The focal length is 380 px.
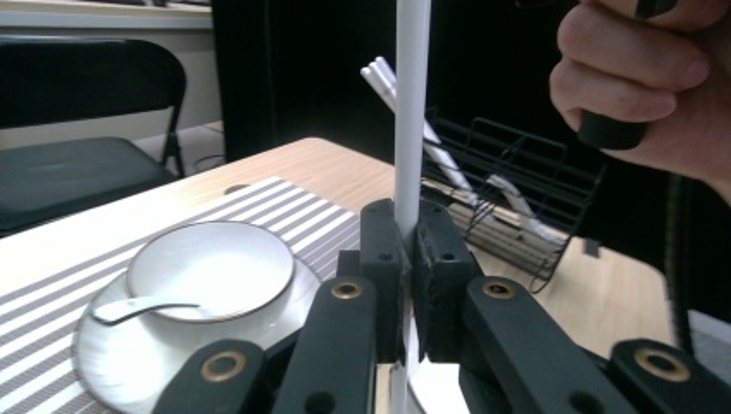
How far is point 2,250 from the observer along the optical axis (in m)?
0.357

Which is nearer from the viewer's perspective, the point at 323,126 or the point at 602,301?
the point at 602,301

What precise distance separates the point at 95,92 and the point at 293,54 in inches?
31.67

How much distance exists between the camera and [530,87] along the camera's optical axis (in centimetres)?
96.0

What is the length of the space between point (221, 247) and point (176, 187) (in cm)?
23.1

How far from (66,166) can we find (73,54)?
39.5 cm

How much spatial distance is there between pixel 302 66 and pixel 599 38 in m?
1.406

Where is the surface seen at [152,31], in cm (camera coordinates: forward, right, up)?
(151.2, -87.1, 71.3)

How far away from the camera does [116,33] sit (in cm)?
133.5

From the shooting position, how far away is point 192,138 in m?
2.072

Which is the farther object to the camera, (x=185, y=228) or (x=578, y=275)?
(x=578, y=275)

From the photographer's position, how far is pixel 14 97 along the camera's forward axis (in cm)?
66.5

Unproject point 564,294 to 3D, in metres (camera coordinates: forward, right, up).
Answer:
(0.425, 0.227, -0.100)

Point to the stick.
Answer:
(411,112)

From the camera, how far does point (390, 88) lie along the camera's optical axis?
0.402 meters

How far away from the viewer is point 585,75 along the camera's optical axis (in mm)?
157

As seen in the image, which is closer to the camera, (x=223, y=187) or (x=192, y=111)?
(x=223, y=187)

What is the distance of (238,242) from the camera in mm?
325
